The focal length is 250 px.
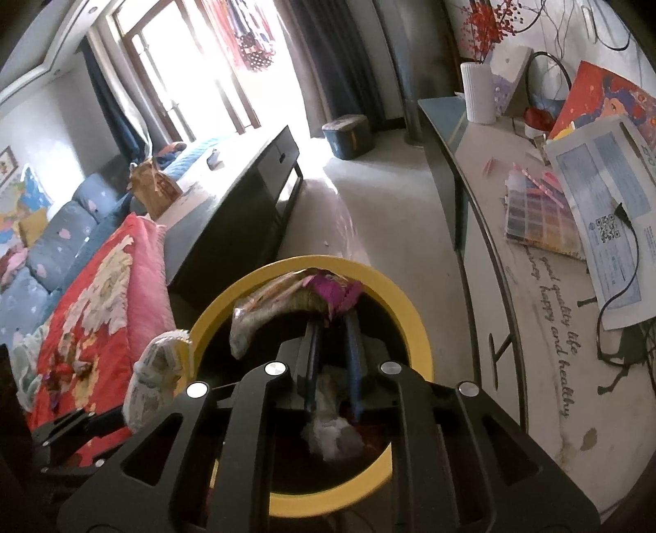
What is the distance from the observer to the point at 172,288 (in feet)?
1.741

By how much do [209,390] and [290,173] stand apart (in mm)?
1443

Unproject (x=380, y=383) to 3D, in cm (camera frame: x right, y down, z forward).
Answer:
(1.7, 4.0, 7.4)

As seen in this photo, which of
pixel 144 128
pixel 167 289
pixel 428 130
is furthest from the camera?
pixel 144 128

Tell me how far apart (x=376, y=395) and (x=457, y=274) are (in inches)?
32.77

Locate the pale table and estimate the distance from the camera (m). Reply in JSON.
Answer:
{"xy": [533, 328], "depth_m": 0.212}

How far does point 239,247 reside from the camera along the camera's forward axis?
0.855m

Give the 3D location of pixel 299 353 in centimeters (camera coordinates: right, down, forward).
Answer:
(-1.1, 3.4, 8.8)

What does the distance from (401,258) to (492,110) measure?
0.625 metres

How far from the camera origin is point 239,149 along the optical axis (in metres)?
1.190

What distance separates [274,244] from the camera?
3.752ft

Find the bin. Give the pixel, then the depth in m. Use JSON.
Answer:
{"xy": [414, 328], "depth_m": 0.192}

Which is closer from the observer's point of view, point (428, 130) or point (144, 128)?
point (428, 130)

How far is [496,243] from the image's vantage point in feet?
0.999

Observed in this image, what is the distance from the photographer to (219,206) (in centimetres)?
75.1

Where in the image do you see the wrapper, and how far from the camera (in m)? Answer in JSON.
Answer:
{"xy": [312, 295], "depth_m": 0.111}

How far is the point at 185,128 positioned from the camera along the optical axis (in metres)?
2.145

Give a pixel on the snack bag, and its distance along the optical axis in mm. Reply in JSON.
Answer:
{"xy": [160, 377], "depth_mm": 124}

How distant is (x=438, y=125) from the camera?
645mm

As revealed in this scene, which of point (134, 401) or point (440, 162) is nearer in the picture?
point (134, 401)

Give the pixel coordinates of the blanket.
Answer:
[107, 287]
